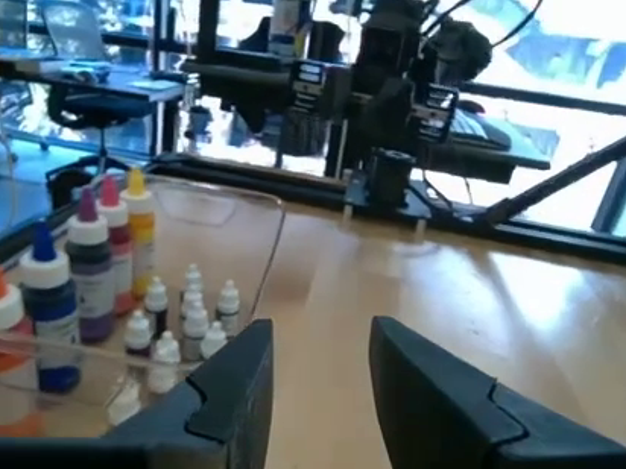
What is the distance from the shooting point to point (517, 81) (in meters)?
2.895

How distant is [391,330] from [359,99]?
1.654 feet

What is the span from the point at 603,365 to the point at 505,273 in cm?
17.6

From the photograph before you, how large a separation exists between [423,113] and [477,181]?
51.2 centimetres

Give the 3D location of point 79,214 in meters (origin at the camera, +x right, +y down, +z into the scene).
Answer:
(-0.167, -0.014, 0.336)

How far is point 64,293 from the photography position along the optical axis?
0.944 feet

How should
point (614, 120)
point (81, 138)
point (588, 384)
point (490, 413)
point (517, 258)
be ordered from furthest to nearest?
point (81, 138)
point (614, 120)
point (517, 258)
point (588, 384)
point (490, 413)

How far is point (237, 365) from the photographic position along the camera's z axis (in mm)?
78

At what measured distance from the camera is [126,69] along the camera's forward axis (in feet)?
7.505

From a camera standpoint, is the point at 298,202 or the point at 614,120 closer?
the point at 298,202

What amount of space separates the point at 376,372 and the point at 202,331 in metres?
0.278

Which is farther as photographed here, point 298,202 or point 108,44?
point 108,44

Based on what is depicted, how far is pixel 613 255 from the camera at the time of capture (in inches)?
28.42

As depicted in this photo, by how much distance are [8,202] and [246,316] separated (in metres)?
2.747

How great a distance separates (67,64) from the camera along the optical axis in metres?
1.989

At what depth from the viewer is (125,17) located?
9.604ft

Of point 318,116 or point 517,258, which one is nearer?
point 318,116

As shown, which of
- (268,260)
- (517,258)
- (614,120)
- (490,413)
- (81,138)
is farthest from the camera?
(81,138)

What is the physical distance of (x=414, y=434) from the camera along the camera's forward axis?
8.0 cm

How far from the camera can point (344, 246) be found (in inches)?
24.96

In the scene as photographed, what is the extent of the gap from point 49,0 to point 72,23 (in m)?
0.169

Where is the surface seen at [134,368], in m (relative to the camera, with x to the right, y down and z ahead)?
(-0.096, 0.072, 0.254)

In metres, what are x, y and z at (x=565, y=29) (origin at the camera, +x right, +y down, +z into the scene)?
(1.322, -1.078, 2.768)
